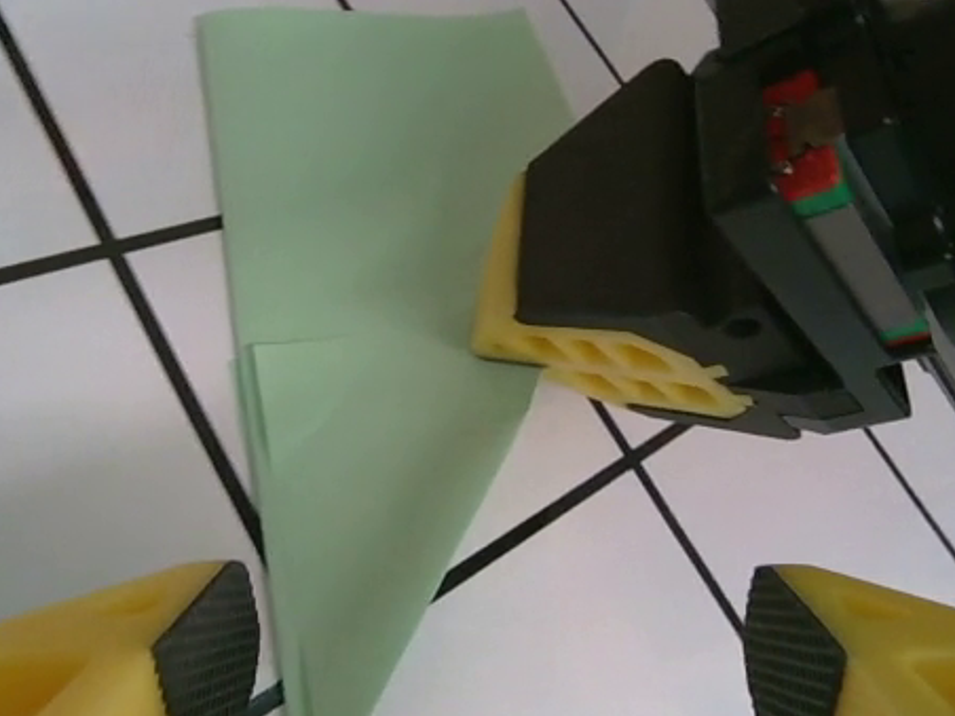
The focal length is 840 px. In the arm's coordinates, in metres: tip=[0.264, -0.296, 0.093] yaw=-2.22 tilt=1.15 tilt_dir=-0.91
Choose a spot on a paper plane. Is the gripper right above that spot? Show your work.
Paper plane: at (368, 254)
Spot straight below the gripper: (276, 714)
Gap right in the picture ~ 0.007 m
Gap up in the picture ~ 0.110 m
Picture right, in the arm's axes = (cos(yaw), sin(yaw)) = (cos(-2.22), sin(-2.22)) = (-0.605, -0.797)
Picture up, in the arm's axes = (-sin(yaw), cos(yaw)) = (0.797, -0.605)
Move = gap right * picture right + gap up * picture up = 0.007 * (-0.605, -0.797) + 0.110 * (0.797, -0.605) = (0.083, -0.072) m
Goal = tip + move = (0.264, -0.296) + (0.083, -0.072) = (0.347, -0.368) m
Length of the move = sqrt(0.083**2 + (-0.072)**2) = 0.110 m
Lined up (within 0.02 m)? 0.110 >= 0.02, so no
